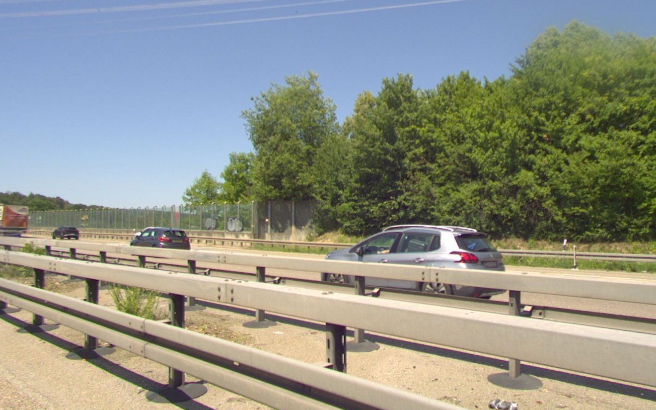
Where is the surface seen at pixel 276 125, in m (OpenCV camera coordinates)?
(-4.26, -6.51, 42.50)

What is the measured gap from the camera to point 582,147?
89.5 feet

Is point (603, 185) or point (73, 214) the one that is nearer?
point (603, 185)

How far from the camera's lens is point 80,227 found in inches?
2769

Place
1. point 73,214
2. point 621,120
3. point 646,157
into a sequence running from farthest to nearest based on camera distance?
point 73,214, point 621,120, point 646,157

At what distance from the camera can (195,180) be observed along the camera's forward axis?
5415cm

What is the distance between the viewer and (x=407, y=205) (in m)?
33.3

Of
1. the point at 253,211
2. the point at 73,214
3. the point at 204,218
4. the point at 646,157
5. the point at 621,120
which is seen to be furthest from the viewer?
the point at 73,214

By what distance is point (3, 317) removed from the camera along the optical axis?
8328 millimetres

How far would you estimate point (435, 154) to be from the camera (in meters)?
33.5

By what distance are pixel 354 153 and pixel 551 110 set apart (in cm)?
1478

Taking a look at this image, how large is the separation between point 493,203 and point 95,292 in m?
23.5

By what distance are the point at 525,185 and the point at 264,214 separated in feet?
72.3

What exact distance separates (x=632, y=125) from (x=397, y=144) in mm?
14972

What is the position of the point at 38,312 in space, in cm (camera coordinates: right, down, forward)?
(-475, 173, 864)

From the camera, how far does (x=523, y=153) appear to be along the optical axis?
29112 millimetres

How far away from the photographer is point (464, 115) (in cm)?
3082

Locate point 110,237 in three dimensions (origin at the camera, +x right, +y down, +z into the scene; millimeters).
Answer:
(-24402, 3527, 58725)

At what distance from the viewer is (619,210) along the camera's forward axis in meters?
25.3

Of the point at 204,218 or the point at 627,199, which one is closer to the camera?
the point at 627,199

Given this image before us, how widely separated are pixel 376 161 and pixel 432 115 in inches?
203

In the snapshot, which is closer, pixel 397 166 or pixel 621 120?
pixel 621 120

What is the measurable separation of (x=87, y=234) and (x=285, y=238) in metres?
38.0
